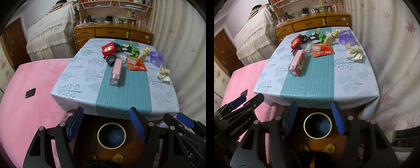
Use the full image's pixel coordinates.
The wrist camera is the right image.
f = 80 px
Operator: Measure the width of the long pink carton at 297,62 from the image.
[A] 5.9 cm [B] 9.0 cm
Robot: A
